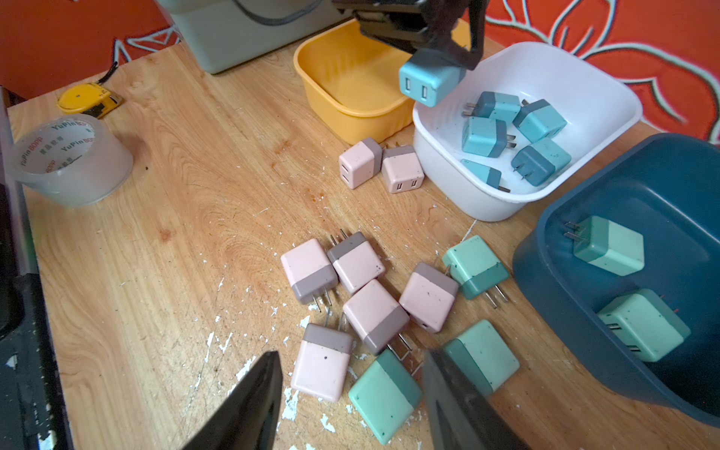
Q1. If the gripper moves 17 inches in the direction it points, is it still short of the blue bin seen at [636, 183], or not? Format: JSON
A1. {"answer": false}

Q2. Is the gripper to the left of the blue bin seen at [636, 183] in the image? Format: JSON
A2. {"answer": true}

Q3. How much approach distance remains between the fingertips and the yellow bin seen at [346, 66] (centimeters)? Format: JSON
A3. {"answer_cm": 40}

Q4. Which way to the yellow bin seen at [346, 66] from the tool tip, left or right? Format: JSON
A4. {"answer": "left"}

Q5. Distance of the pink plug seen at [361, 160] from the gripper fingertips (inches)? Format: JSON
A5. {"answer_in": 8}

